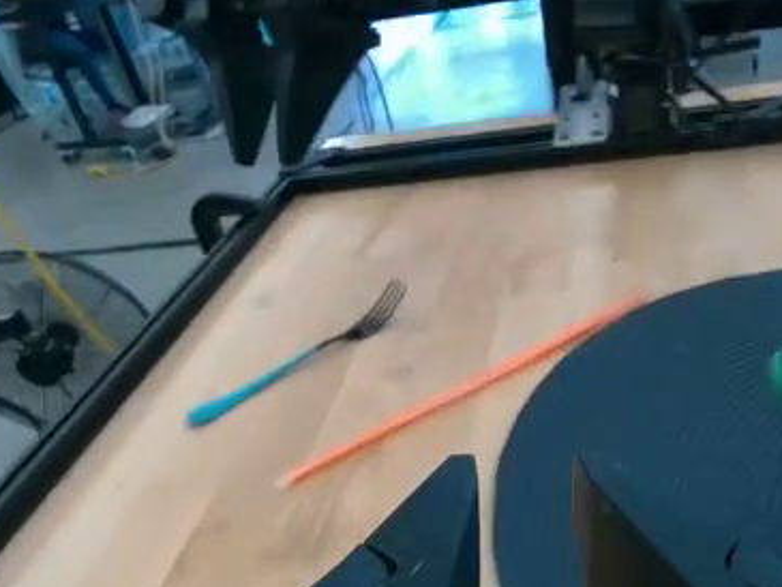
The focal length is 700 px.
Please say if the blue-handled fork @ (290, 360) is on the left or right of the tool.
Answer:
It's left for the blue-handled fork @ (290, 360).
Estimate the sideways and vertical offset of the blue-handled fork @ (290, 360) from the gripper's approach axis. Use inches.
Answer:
Shift 5.0 inches left and 4.5 inches down.
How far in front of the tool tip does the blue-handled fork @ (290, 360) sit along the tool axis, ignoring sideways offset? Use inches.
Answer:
14.1 inches forward.
